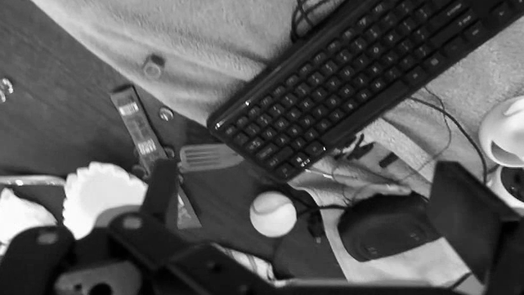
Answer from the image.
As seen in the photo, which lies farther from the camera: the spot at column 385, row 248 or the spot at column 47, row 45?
spot at column 385, row 248
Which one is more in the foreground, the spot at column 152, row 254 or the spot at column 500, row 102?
spot at column 152, row 254
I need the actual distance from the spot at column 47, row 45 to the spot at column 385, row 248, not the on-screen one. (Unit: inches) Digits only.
20.6
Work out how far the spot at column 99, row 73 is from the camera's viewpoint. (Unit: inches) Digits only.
22.0
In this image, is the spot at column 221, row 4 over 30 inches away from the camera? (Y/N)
N.
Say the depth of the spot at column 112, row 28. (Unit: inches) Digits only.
19.9
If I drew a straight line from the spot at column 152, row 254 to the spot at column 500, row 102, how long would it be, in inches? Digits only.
23.2
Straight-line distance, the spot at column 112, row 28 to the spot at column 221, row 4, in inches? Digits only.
4.9
